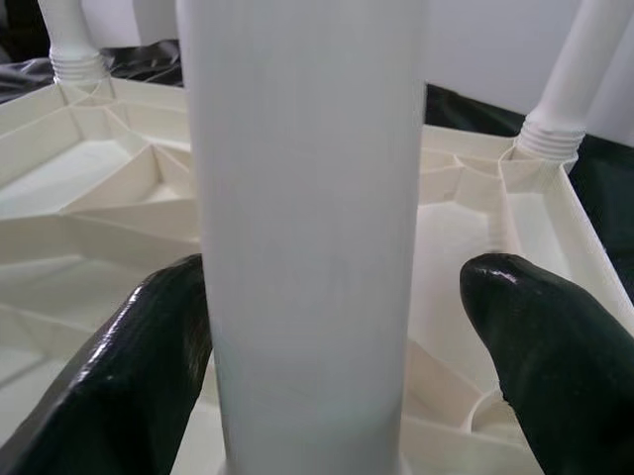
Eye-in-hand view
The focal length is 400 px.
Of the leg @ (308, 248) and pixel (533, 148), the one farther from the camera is pixel (533, 148).
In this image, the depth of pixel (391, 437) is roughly 7.7 cm.
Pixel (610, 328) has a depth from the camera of 6.4 cm.
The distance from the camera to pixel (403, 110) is 6.0 cm.
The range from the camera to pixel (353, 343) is 6.5 cm.
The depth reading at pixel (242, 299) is 6.3 cm.
